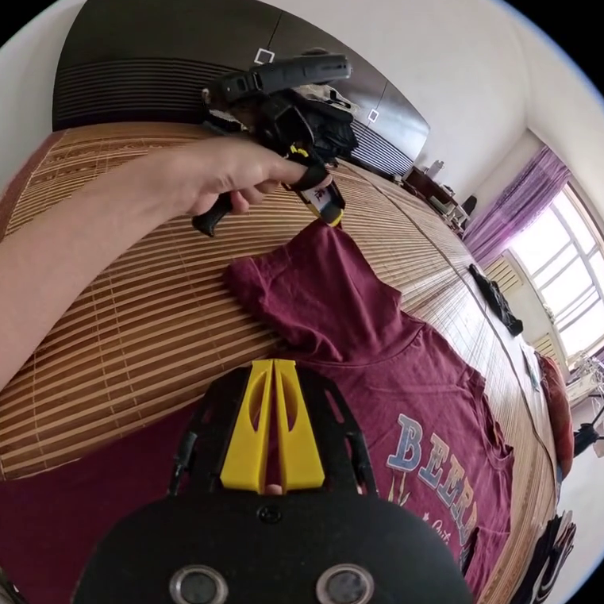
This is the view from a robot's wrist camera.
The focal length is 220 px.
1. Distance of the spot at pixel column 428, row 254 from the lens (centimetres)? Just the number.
74.2
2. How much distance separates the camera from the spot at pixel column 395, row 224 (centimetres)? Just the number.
74.5
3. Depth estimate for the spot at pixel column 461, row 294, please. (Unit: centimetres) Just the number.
69.6
